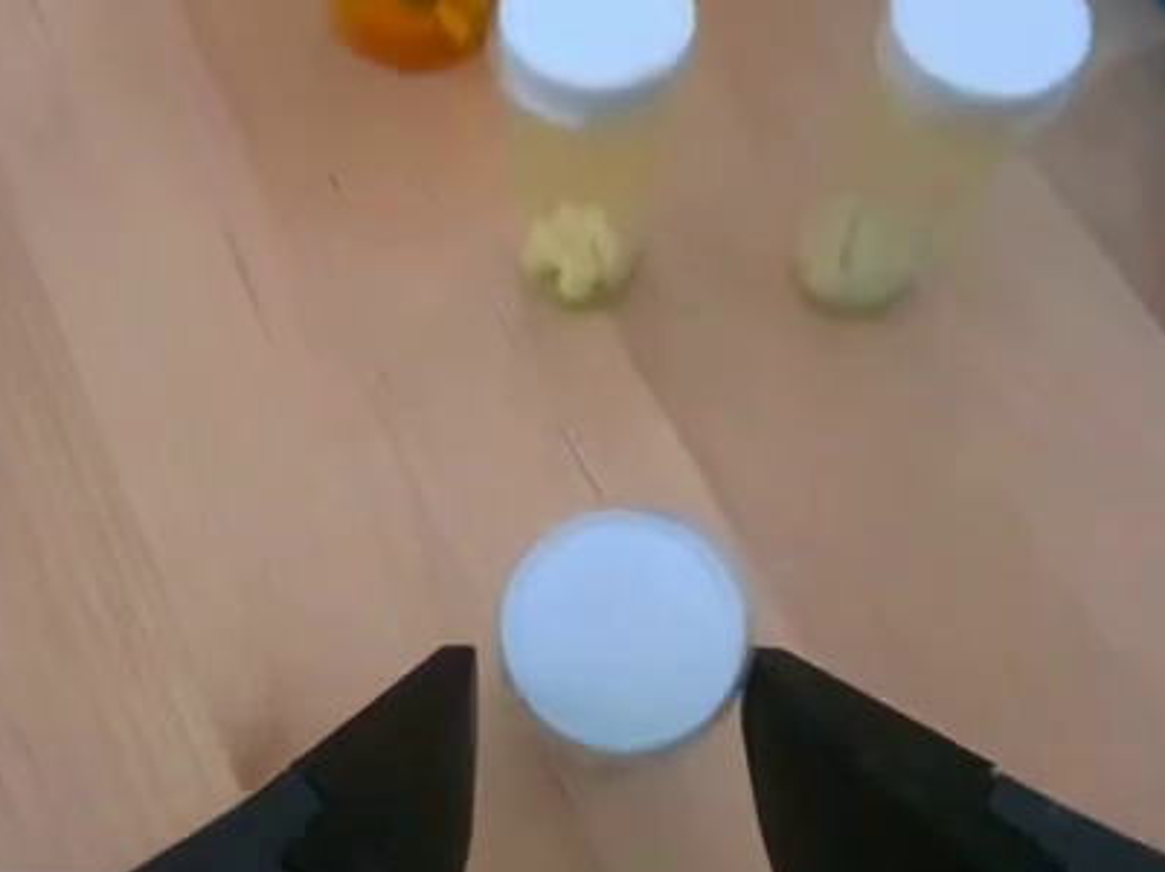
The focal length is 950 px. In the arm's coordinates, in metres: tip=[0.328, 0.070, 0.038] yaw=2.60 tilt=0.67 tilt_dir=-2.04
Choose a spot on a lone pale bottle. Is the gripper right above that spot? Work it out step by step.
Lone pale bottle: at (620, 632)
Where the gripper would land: (626, 685)
Offset right in the picture ≈ -0.001 m
Offset up in the picture ≈ 0.004 m
Picture right, in the arm's axes = (cos(yaw), sin(yaw)) = (cos(2.60), sin(2.60)) = (-0.857, 0.516)
Picture up, in the arm's axes = (-sin(yaw), cos(yaw)) = (-0.516, -0.857)
Move = offset right × picture right + offset up × picture up = -0.001 × (-0.857, 0.516) + 0.004 × (-0.516, -0.857) = (-0.001, -0.004) m
Target = tip + move = (0.328, 0.070) + (-0.001, -0.004) = (0.327, 0.066) m
Distance to move = √((-0.001)² + (-0.004)²) = 0.004 m
Lined up (within 0.02 m)? 0.004 < 0.02, so yes
